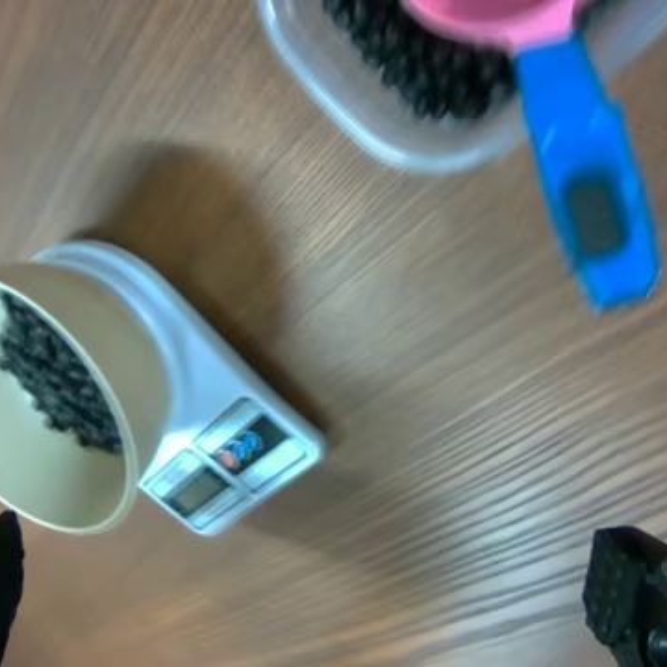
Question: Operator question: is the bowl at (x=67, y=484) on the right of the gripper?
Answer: No.

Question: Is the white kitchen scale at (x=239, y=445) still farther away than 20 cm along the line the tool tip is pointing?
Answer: Yes.

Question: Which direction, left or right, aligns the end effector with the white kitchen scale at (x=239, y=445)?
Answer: Left.

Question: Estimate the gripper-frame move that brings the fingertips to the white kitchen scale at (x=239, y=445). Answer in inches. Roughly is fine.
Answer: Left: 2 in, then down: 6 in, then forward: 10 in.

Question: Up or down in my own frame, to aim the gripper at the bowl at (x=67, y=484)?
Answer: Down.

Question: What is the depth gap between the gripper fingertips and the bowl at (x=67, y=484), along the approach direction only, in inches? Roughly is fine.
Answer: 10 in.

